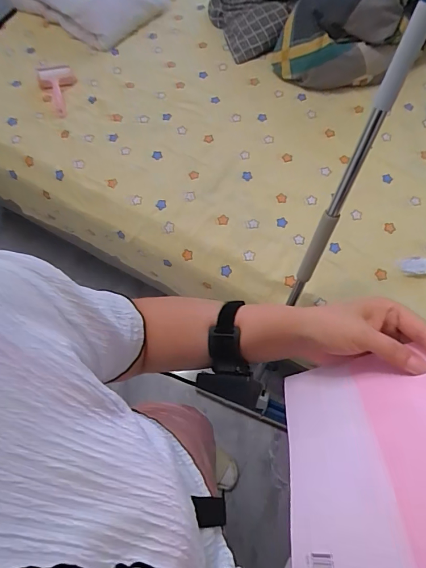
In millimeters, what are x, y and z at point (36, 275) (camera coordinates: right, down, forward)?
(-134, -6, 292)

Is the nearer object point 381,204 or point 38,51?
point 381,204

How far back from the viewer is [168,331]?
1.416ft

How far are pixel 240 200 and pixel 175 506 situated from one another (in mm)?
898

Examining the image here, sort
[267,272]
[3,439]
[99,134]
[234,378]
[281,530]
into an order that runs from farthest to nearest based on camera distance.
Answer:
[281,530] > [99,134] > [267,272] > [234,378] > [3,439]

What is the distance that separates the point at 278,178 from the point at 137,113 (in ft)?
1.522

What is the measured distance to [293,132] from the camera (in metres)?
1.157

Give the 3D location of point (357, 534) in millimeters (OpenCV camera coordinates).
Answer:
(119, 207, 319)

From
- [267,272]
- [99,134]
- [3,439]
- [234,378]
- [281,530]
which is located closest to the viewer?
[3,439]

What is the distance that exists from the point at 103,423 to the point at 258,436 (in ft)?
4.027

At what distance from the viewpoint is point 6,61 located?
3.978 ft

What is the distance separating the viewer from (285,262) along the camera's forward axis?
1.023 metres

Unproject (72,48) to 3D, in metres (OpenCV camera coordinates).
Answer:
(-0.447, -0.751, 1.230)

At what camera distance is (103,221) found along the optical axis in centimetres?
109.7

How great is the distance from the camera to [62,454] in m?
0.228

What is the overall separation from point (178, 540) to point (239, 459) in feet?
3.951

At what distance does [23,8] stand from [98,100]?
1.420 feet

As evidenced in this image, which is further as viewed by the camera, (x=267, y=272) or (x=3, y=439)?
(x=267, y=272)

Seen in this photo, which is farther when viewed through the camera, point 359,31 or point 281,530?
point 281,530

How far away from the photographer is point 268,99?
116.2cm

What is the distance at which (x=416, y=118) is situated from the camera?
1.173 m

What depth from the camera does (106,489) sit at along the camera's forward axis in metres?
0.242

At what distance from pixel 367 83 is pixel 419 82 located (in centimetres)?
21.3
